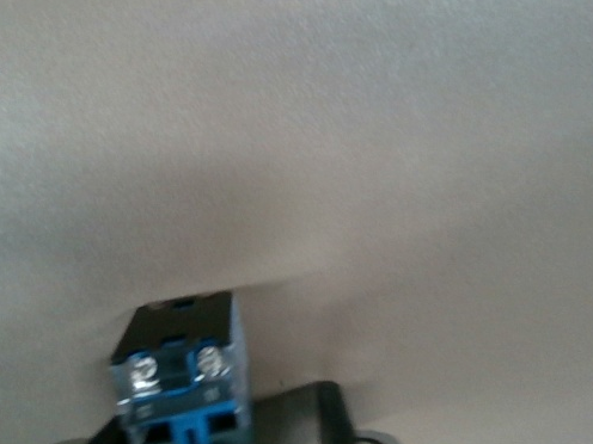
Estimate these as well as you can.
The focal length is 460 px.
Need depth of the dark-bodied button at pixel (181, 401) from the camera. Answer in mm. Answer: About 106 millimeters.
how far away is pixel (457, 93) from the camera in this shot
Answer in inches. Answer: About 5.2 inches.
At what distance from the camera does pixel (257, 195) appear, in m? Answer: About 0.132 meters.
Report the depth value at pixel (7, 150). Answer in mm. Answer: About 119 millimeters.
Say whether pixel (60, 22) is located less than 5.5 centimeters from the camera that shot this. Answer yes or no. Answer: No.
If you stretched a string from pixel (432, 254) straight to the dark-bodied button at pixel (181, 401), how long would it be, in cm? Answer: About 8.4 centimeters.
